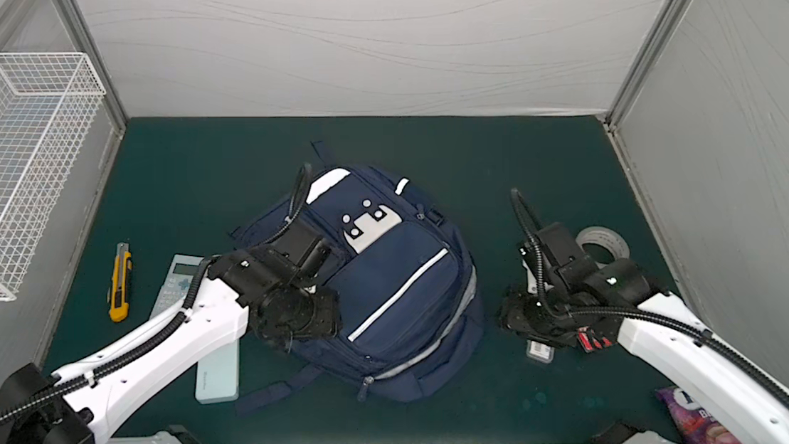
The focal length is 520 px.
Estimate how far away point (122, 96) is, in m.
1.219
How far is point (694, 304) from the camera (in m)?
1.000
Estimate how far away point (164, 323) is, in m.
0.503
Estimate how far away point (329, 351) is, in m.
0.860
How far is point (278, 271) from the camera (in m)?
0.630
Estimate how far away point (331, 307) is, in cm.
71.4
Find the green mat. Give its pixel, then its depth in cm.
(151, 159), 120.2 cm
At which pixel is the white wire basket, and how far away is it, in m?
(11, 129), 0.780 m
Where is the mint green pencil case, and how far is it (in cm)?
(218, 373), 83.9 cm
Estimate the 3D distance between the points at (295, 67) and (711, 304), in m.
0.948
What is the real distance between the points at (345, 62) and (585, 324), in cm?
75.9
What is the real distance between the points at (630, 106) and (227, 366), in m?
1.047
